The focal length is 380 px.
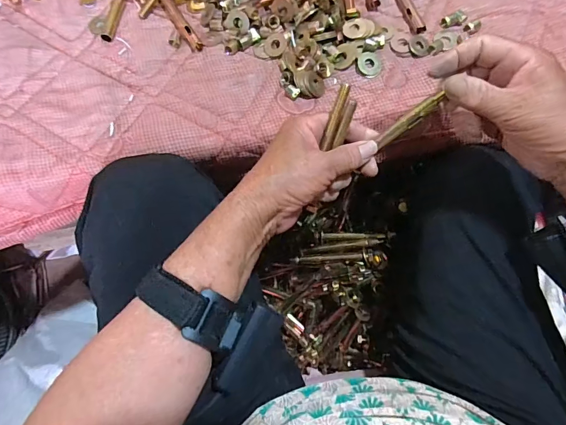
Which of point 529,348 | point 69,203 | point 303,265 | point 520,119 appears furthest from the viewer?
point 303,265

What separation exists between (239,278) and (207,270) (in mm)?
30

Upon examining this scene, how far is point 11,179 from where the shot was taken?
36.6 cm

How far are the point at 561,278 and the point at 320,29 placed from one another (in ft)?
1.046

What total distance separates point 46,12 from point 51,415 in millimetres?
426

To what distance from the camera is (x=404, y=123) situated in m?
0.311

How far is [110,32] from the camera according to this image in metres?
0.417

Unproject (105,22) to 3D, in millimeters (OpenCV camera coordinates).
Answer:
(-200, -214, 425)

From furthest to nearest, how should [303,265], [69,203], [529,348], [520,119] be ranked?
[303,265] → [69,203] → [529,348] → [520,119]

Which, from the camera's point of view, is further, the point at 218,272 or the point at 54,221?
the point at 54,221

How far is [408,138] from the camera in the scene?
1.357 feet

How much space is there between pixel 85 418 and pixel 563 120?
1.200 ft

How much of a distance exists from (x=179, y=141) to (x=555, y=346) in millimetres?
406

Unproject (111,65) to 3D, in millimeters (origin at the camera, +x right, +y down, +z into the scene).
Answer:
(-184, -157, 405)

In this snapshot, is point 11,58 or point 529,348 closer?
point 529,348

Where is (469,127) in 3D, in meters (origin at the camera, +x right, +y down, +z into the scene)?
(0.152, -0.070, 0.305)

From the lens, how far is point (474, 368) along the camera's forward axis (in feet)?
1.114

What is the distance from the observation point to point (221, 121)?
0.376m

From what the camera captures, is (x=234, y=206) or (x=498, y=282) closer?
(x=234, y=206)

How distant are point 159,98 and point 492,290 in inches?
14.70

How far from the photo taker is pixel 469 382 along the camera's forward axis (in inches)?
13.33

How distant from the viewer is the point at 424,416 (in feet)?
0.942

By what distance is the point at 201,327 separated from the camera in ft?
0.860
